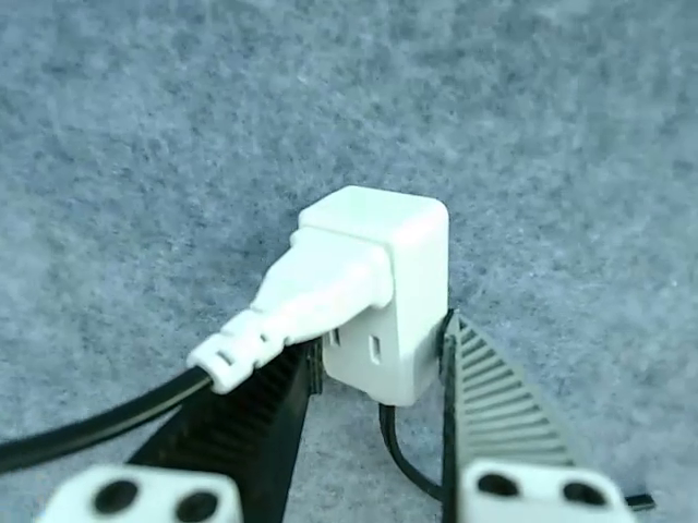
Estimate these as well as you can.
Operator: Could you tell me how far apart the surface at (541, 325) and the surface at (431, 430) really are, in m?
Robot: ~0.045 metres
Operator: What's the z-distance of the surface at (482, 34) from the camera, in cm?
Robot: Its depth is about 9.3 centimetres.
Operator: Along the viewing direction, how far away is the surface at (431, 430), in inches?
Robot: Around 5.6 inches.
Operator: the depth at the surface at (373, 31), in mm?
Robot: Close to 94 millimetres.
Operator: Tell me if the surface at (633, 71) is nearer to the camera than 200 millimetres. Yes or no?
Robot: Yes.
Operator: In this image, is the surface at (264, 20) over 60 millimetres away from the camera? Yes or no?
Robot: Yes.
